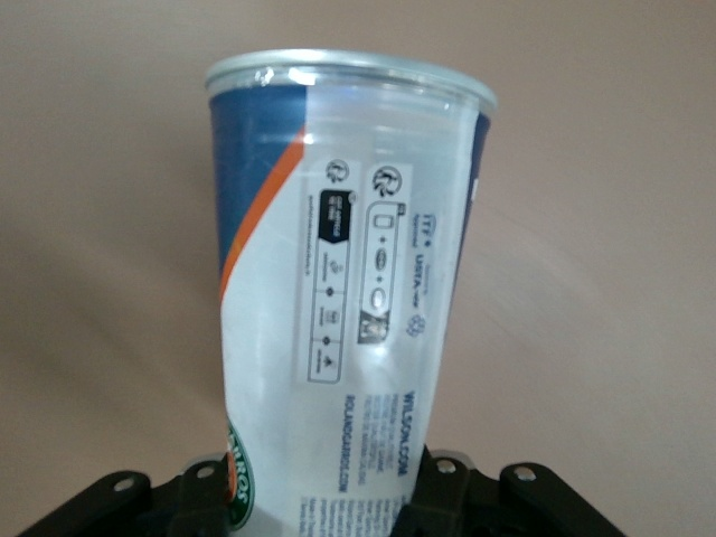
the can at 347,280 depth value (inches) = 3.7
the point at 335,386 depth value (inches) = 3.9
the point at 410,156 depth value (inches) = 3.6
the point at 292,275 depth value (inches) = 3.7
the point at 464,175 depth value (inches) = 4.0
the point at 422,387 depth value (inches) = 4.2
